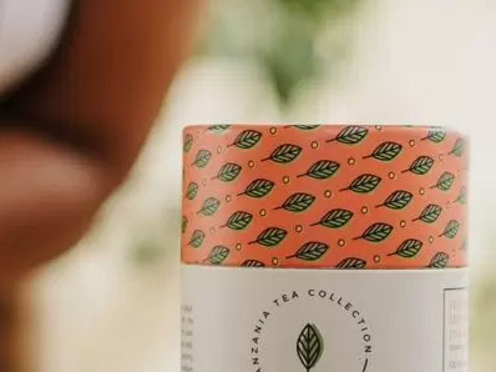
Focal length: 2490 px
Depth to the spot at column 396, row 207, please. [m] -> It's about 0.582 m away.
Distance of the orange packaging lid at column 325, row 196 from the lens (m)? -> About 0.580 m.
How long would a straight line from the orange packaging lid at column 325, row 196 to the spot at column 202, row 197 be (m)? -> About 0.033 m apart.
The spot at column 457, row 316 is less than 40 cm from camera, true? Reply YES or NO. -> NO.
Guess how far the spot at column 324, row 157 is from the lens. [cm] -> The camera is 57.9 cm from the spot at column 324, row 157.
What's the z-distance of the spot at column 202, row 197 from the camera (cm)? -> The depth is 59.8 cm.
